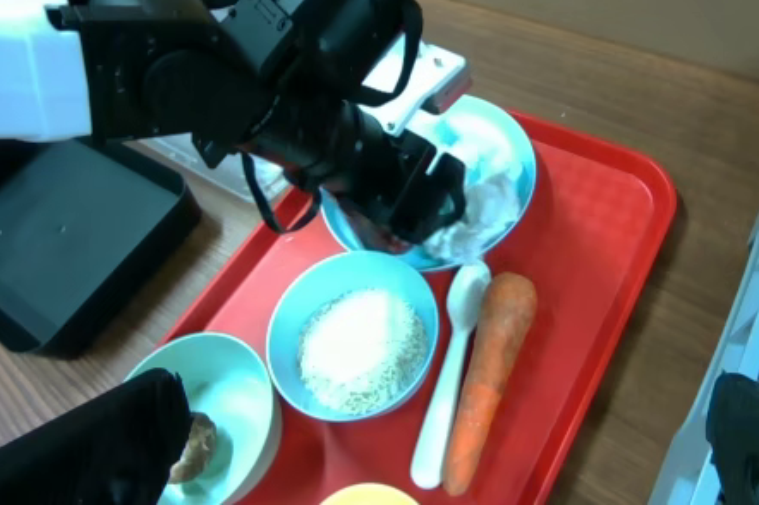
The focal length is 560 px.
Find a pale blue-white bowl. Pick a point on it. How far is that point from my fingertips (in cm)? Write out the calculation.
Where the fingertips would meet: pixel (443, 399), depth ≈ 9.5 cm
Pale blue-white bowl: pixel (352, 272), depth ≈ 41.1 cm
Ahead = object depth − fingertip depth = 41.1 − 9.5 = 31.6 cm
Right of the fingertips ≈ -6.7 cm
Down from the fingertips ≈ 2.2 cm
Distance = √(ahead² + right² + down²) = √(31.6² + (-6.7)² + 2.2²) = 32.4 cm
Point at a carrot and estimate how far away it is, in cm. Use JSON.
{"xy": [509, 308], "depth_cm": 37.4}
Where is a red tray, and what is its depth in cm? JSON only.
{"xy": [581, 246], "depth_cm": 43.3}
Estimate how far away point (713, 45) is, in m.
0.495
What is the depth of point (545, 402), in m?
0.373
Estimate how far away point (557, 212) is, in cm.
45.3
